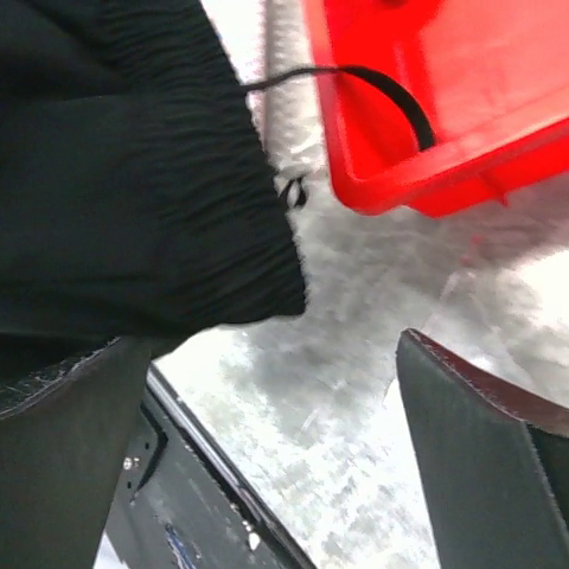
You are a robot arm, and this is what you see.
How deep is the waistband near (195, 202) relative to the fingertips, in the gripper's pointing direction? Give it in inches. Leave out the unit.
1.3
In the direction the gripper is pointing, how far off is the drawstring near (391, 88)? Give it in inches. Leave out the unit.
5.7
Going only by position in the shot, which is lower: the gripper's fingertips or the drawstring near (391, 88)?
the gripper's fingertips
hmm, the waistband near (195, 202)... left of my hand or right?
left
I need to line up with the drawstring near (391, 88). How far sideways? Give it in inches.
2.2 right
